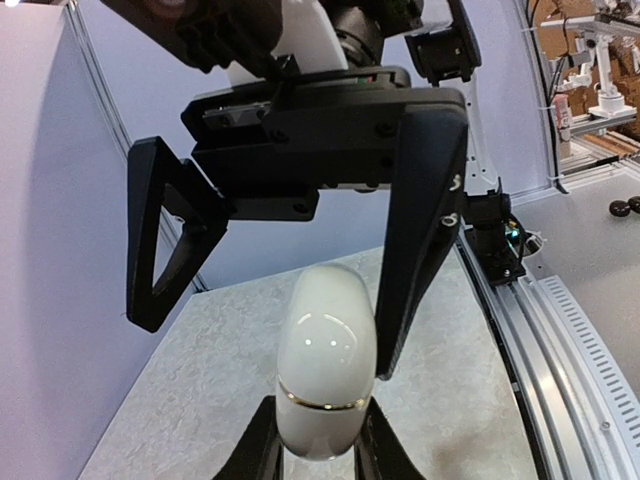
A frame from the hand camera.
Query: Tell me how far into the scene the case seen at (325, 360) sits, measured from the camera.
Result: I'd say 6.4 centimetres.
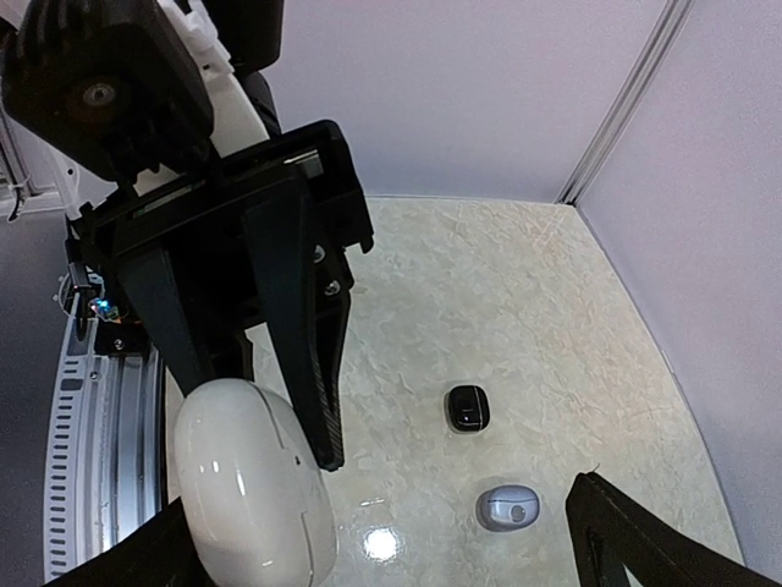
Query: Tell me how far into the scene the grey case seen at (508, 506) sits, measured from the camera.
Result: I'd say 37.0 centimetres.
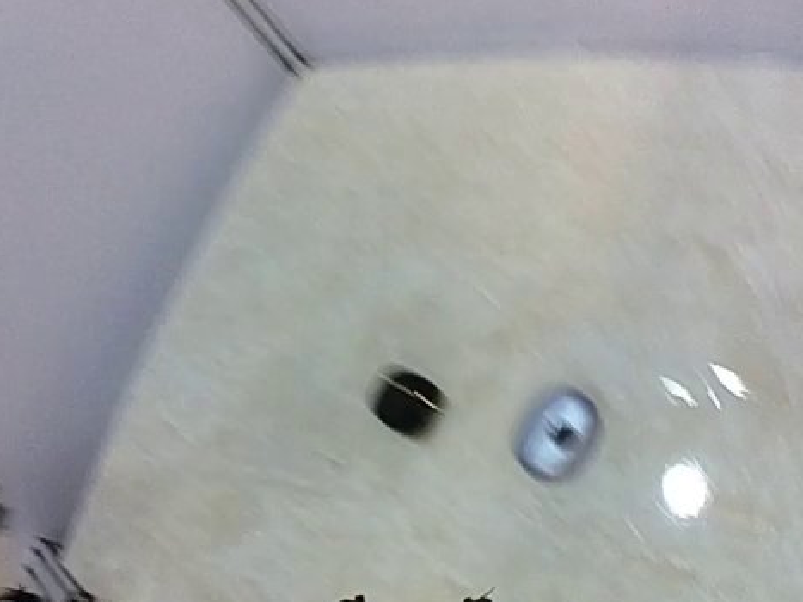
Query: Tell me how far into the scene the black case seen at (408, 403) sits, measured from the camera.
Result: I'd say 43.6 centimetres.
